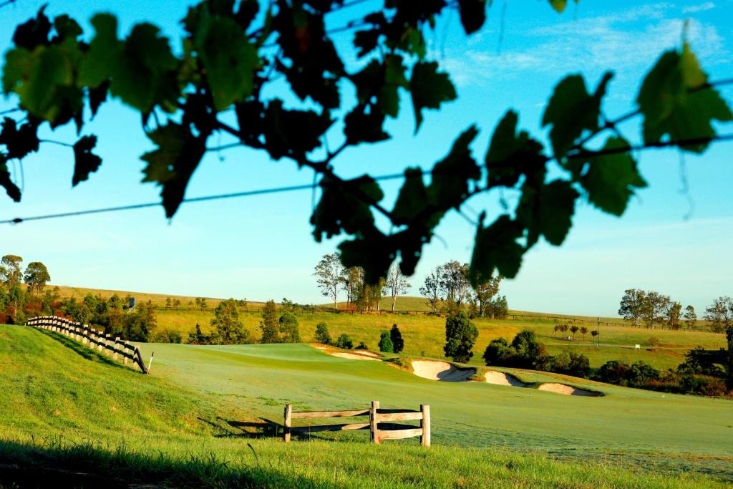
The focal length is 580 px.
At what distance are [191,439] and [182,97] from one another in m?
11.2

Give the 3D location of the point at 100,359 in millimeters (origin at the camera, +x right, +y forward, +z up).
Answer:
(-10371, 22656, -4467)

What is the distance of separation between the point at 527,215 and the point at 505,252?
99 millimetres

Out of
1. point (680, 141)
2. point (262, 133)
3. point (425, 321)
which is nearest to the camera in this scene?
point (680, 141)

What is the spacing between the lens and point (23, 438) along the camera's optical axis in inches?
347

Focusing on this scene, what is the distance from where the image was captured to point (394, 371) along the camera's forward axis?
3675 centimetres

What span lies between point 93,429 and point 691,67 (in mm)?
13575

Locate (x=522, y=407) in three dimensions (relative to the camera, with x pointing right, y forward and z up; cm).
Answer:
(628, 2333, -653)

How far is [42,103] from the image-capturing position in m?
1.16

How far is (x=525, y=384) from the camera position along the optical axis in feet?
113

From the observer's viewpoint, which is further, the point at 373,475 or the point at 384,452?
the point at 384,452

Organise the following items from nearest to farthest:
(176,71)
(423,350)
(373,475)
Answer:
(176,71) → (373,475) → (423,350)

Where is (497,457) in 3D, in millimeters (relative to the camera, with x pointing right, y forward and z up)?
(2145, 9539, -3491)

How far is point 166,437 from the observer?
11.3 m

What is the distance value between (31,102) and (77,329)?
29944 mm

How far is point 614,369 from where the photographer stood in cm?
3969

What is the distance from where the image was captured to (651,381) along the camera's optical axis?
1487 inches

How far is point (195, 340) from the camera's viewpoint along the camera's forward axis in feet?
167

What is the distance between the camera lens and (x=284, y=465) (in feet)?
23.4

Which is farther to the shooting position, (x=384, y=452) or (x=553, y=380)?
(x=553, y=380)

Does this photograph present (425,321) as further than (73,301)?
Yes

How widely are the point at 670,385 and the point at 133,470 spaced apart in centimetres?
3767

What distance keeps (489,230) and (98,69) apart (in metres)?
0.88
